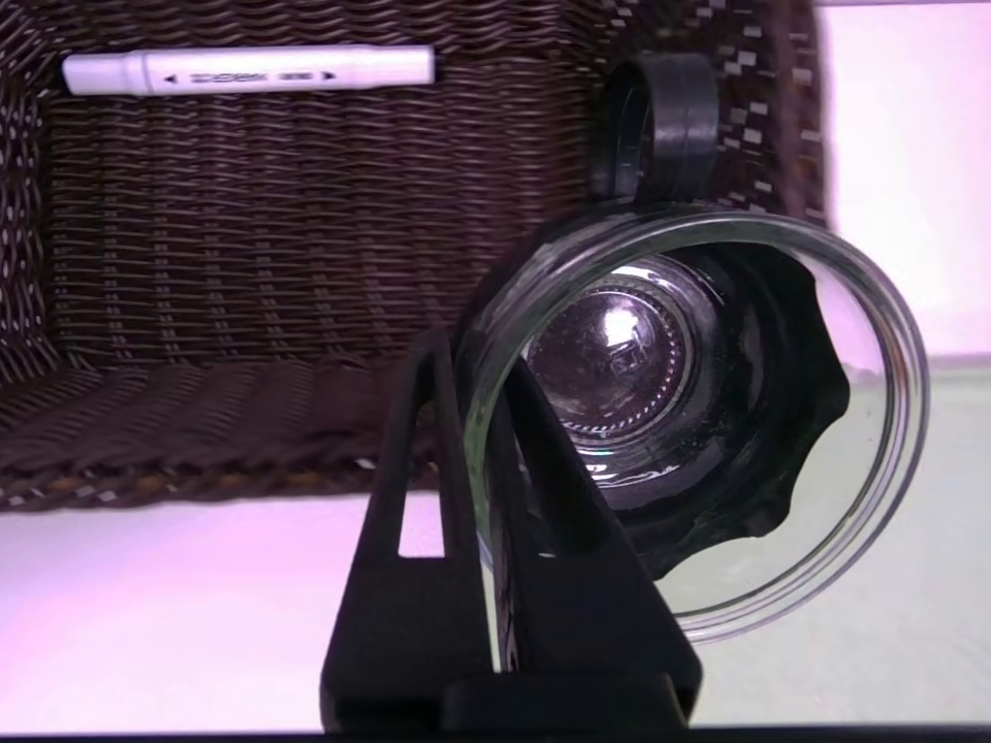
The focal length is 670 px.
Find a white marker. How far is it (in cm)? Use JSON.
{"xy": [248, 70], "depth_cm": 27.0}
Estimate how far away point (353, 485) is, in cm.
17.9
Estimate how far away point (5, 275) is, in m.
0.257
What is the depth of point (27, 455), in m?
0.180
